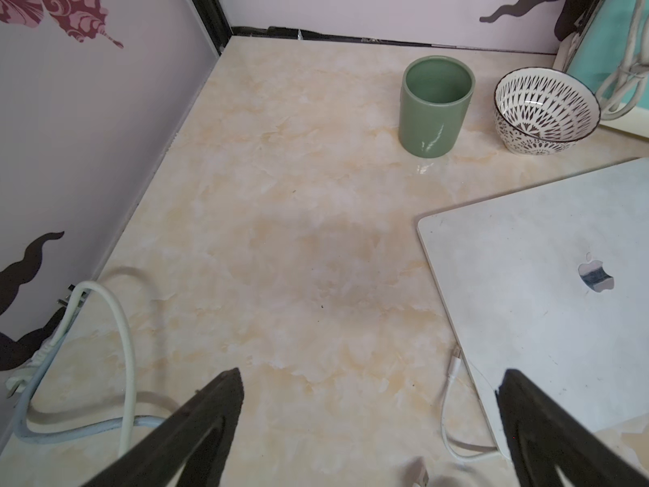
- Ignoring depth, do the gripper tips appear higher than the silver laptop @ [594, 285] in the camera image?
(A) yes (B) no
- B
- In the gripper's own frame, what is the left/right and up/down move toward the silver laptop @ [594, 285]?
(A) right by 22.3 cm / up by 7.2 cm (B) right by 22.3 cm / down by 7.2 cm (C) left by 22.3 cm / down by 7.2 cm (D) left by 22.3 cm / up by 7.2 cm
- B
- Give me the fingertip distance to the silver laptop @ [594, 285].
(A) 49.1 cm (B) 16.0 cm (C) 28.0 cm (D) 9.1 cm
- C
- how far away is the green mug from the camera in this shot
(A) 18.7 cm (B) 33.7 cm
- B
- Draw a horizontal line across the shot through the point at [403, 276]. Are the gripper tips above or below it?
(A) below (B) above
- A
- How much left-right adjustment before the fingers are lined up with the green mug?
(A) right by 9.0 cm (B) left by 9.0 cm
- A
